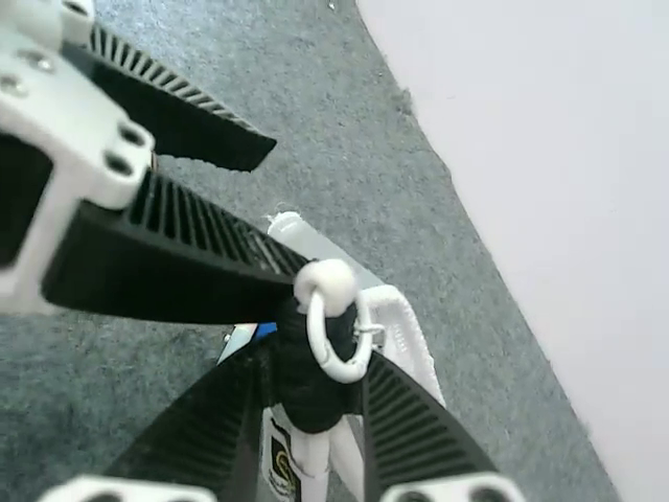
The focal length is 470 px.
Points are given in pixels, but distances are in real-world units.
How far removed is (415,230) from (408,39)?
0.240 meters

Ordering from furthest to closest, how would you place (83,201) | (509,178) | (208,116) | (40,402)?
1. (509,178)
2. (40,402)
3. (208,116)
4. (83,201)

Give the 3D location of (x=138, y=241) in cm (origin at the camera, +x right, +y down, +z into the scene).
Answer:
(-3.0, -0.2, 6.9)

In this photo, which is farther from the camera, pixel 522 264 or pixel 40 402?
pixel 522 264

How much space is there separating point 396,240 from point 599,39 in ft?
0.794

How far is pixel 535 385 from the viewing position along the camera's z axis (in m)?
0.445

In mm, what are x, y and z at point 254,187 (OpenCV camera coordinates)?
(-72, -51, 375)

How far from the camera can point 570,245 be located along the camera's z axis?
439 millimetres

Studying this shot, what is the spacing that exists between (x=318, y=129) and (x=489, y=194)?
0.621 feet

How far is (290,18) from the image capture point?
51.2cm

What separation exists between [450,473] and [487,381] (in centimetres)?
35.6

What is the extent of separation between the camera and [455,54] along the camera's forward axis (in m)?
0.502

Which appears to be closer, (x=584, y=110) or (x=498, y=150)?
(x=584, y=110)

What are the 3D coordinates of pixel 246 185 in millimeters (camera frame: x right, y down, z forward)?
(-78, -52, 371)

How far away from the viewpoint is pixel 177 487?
75mm

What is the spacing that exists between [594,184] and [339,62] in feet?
0.955

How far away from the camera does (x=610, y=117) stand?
1.321 feet

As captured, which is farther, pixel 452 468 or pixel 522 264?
pixel 522 264

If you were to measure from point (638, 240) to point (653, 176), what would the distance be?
0.176ft

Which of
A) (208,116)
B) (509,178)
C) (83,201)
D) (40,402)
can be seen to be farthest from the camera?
(509,178)

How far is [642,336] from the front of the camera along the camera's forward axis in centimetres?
40.5

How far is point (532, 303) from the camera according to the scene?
1.554 ft

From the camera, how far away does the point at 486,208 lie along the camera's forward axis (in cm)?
49.6
